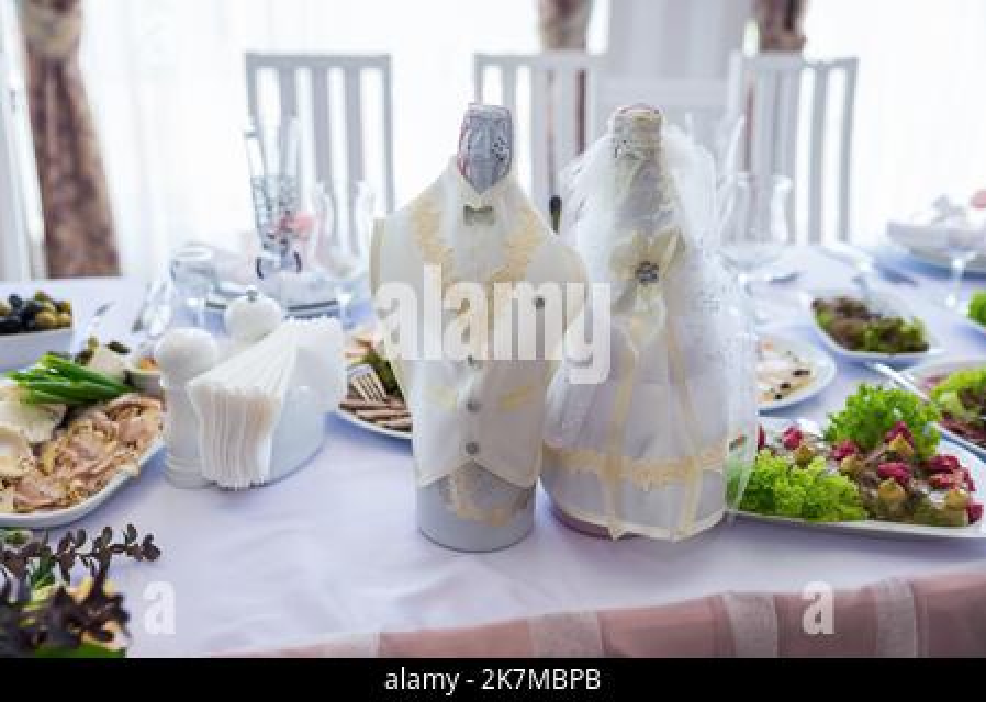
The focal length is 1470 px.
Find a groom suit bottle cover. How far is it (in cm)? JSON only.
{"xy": [477, 382], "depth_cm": 108.7}
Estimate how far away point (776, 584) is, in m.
1.106
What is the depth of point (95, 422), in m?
1.252
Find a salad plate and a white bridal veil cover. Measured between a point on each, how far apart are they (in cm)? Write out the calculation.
Salad plate: pixel (868, 325), depth ~ 148.6 cm
White bridal veil cover: pixel (653, 345), depth ~ 109.6 cm
Gap across the image ~ 26.2 cm
Depth gap = 148.6 - 109.6 = 39.0 cm
Total distance = sqrt(gap across the image**2 + depth gap**2) = sqrt(26.2**2 + 39.0**2) = 47.0 cm
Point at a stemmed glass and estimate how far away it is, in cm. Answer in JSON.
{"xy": [275, 198], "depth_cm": 146.4}
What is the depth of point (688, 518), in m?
1.115
